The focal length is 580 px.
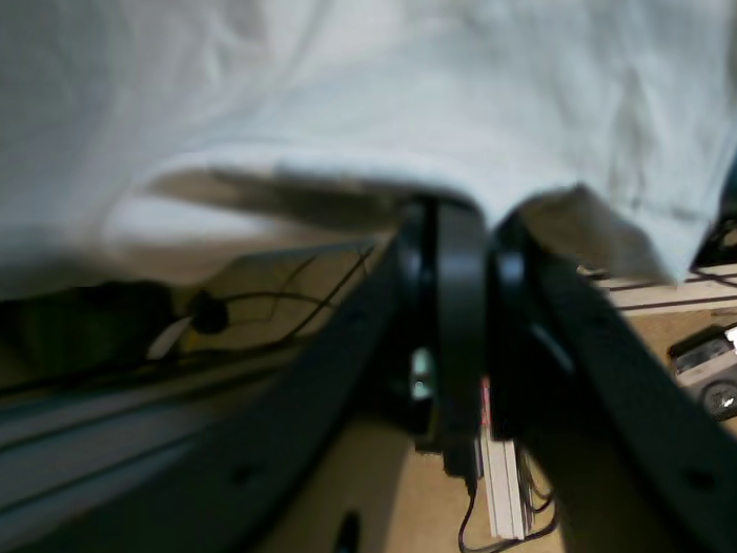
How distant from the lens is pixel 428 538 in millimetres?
1076

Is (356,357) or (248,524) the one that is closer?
(248,524)

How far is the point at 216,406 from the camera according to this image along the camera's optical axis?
0.449 metres

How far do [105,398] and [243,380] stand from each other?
100 mm

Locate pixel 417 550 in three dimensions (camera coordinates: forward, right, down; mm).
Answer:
(1090, 97, 511)

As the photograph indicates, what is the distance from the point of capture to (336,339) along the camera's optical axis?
0.083 metres

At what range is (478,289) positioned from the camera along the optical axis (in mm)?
92

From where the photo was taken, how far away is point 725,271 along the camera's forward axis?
71.5 cm

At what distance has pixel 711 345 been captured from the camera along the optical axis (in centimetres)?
74.2

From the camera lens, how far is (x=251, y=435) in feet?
0.220

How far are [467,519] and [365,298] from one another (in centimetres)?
104.5

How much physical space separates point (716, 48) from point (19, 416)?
0.384 meters

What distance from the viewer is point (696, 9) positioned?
0.472ft

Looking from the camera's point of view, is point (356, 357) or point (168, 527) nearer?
point (168, 527)

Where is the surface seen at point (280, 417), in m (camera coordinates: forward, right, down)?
(0.069, -0.010, 0.016)

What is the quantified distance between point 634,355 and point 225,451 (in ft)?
0.163

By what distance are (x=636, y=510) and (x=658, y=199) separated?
11.0 centimetres

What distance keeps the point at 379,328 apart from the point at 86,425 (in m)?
0.352

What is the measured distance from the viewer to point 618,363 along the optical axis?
0.069 m

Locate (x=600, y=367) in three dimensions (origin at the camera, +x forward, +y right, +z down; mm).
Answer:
(69, 29, 12)
